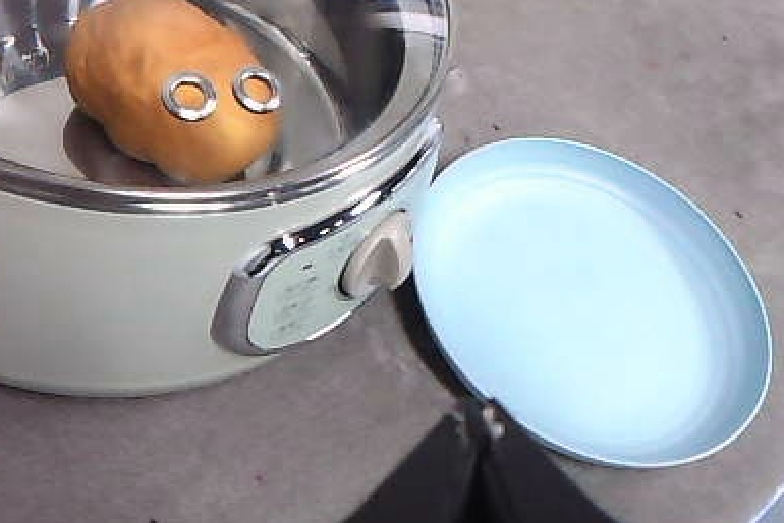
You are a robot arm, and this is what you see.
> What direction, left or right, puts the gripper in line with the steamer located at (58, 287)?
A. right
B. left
B
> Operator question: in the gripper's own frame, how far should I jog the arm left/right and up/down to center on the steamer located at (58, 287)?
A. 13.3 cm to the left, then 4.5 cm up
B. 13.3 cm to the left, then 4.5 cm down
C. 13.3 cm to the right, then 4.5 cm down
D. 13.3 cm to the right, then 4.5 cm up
B
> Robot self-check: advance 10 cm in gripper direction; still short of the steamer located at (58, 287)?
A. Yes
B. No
A
